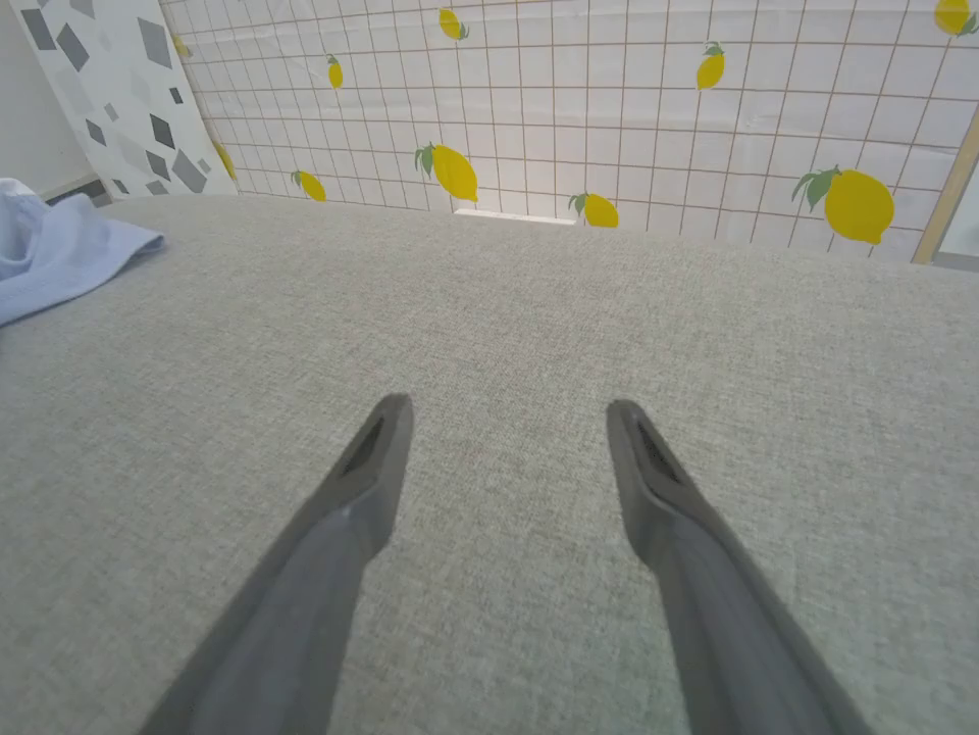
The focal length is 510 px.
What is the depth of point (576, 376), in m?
0.175
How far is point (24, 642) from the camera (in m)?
0.119
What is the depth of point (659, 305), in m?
0.208
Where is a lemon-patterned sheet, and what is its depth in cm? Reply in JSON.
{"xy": [745, 120], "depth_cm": 63.5}
